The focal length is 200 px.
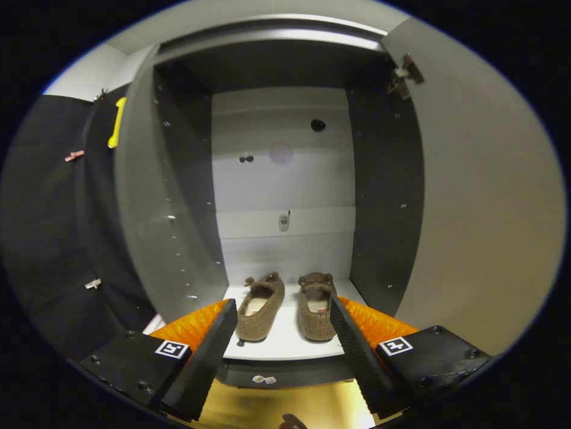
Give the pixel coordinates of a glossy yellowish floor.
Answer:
(279, 407)

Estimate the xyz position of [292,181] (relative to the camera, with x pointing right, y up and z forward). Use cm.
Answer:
(1.6, 8.8, 45.6)

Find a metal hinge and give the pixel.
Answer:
[405, 73]

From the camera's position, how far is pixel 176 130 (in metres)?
0.270

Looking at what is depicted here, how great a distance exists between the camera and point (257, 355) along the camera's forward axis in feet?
0.833

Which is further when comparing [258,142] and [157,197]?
[258,142]

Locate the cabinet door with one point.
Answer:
[489, 196]

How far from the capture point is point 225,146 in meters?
0.438

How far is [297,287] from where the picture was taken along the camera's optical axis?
1.586ft

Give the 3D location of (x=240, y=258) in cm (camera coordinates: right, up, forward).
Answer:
(-12.0, -13.3, 50.0)

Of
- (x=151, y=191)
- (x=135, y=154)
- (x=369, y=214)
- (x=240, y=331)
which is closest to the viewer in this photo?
(x=135, y=154)

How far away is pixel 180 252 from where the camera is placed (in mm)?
283

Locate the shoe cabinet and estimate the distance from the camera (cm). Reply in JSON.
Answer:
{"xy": [282, 178], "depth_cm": 45.5}

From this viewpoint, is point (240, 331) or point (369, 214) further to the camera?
point (369, 214)

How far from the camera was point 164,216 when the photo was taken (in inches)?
9.79

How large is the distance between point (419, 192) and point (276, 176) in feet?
1.044

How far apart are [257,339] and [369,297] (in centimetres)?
25.4

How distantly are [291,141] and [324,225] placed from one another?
0.245 metres

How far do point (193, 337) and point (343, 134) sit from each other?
507mm

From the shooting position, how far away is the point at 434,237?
7.30 inches

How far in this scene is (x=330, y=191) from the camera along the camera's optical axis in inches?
18.05
